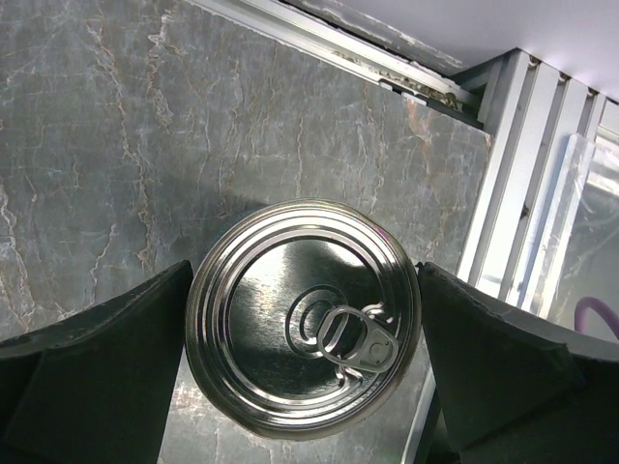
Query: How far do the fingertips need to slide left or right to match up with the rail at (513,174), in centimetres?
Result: 15.5 centimetres right
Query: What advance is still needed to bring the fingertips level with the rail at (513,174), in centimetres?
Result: 13.0 centimetres
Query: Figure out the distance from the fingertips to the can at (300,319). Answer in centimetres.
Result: 2.5 centimetres
